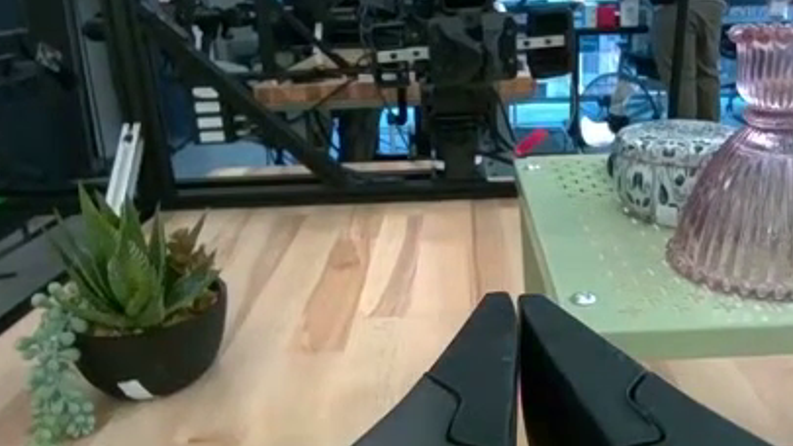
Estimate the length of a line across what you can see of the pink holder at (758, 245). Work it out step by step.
Actual size ~ 9.4 cm
Edge pixels: (763, 26), (763, 298)
Size in the image = 298 - 26 = 272 px
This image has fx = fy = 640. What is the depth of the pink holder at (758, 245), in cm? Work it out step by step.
Distance from the camera = focal length * actual size / size in the image = 640 * 9.4 / 272 = 22.1 cm
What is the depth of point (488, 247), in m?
0.631
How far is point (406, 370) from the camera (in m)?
0.432
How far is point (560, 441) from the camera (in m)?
0.079
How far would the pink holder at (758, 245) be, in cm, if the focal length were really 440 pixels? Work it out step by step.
Distance from the camera = focal length * actual size / size in the image = 440 * 9.4 / 272 = 15.2 cm
